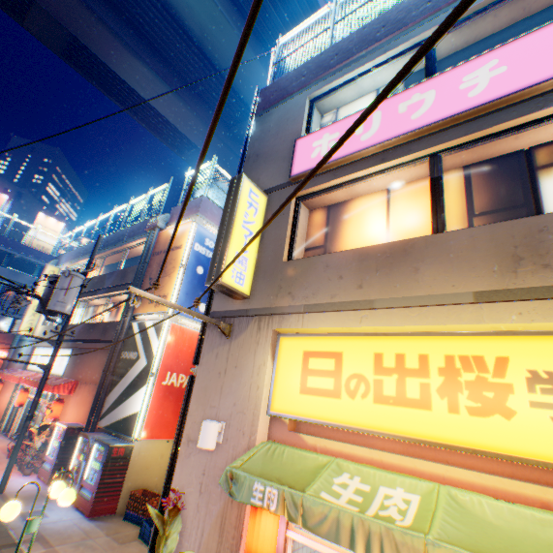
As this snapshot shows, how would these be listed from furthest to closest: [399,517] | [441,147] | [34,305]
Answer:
[34,305] → [441,147] → [399,517]

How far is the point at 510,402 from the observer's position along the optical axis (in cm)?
346

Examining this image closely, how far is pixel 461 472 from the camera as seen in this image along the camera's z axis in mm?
3581

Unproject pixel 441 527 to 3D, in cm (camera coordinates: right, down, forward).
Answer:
(154, 235, 289)

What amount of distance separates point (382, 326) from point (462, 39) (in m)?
6.15

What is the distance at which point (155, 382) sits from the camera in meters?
11.5

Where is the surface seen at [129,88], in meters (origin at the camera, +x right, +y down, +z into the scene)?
(-11.98, -15.24, 25.23)

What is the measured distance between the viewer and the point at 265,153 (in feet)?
26.4

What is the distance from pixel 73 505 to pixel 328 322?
37.5 feet

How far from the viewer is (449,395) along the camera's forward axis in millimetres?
3809

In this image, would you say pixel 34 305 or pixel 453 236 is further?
pixel 34 305

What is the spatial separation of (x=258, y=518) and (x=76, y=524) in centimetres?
813

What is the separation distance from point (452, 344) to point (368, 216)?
9.87 ft

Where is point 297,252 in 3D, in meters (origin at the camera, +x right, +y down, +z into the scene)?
(0.45, -0.52, 6.69)

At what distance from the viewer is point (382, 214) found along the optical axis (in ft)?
19.7

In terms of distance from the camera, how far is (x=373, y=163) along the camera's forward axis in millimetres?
5818

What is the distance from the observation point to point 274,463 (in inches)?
174

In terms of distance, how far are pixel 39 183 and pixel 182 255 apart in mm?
85576

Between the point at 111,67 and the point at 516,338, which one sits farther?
the point at 111,67

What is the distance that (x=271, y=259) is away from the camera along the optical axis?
21.0 ft

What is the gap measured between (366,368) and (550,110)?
4.35 m

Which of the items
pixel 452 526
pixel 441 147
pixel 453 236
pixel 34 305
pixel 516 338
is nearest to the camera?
pixel 452 526
